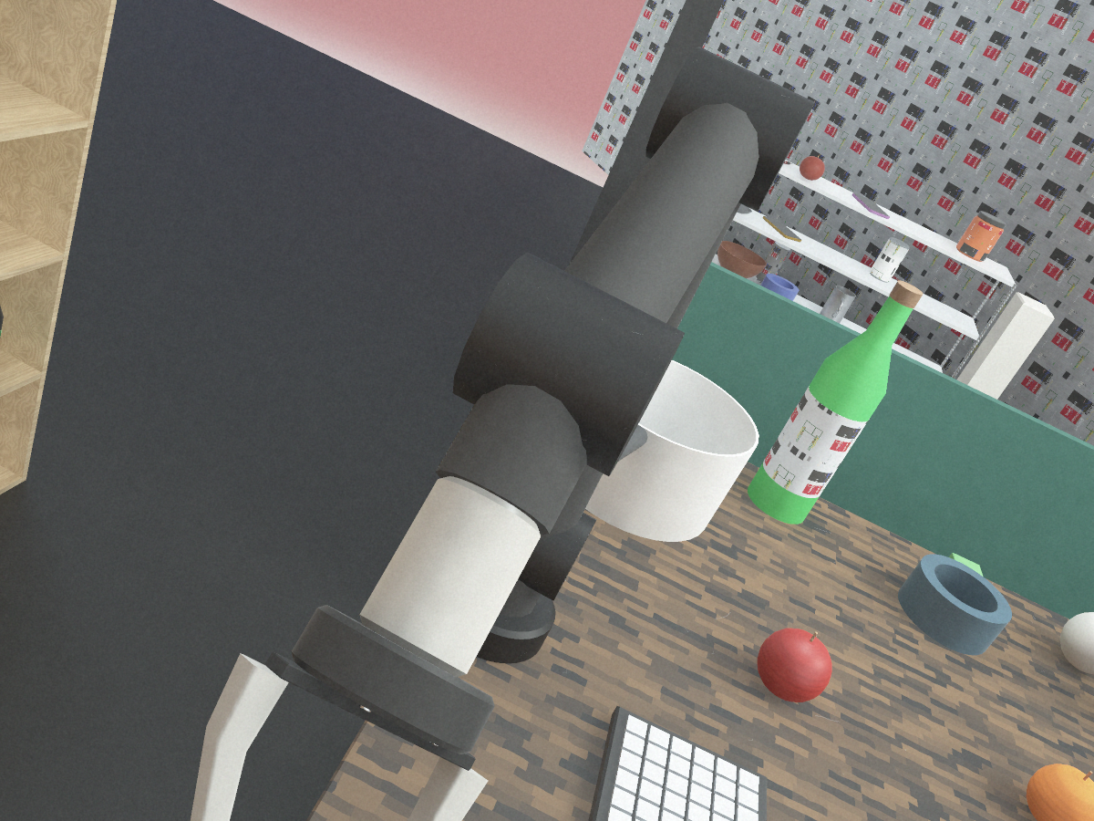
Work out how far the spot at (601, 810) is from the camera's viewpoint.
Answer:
Around 70 centimetres.
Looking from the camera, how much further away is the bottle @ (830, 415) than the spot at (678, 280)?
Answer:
Around 64 centimetres.
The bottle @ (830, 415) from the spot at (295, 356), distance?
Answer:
Around 197 centimetres.
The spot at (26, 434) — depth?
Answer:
Around 195 centimetres.
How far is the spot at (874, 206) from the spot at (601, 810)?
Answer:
Around 261 centimetres.
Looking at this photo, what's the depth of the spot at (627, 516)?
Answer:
Around 103 centimetres.
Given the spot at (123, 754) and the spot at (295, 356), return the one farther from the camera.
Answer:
The spot at (295, 356).
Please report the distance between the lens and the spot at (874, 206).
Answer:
Around 298 centimetres.
